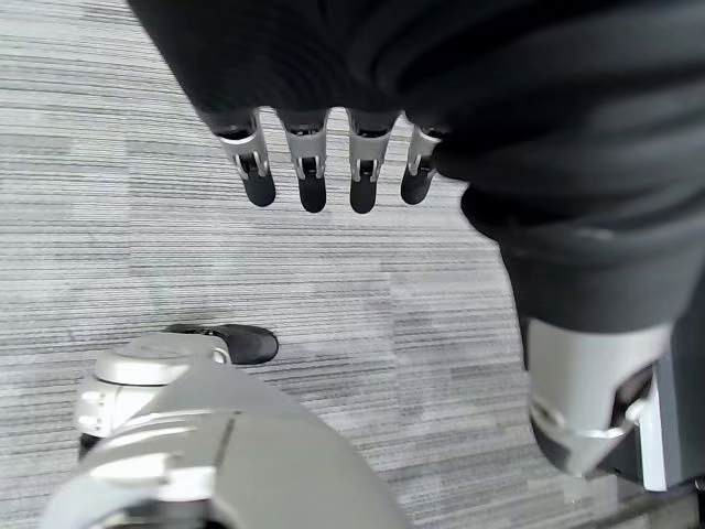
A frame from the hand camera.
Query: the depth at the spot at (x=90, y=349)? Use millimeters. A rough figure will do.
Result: That's 557 mm.
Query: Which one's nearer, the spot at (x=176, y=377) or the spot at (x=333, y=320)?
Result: The spot at (x=176, y=377) is nearer the lens.
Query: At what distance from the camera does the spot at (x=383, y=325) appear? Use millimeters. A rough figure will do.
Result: About 687 mm.
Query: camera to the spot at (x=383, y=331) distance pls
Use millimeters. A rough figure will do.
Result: Estimated at 686 mm.
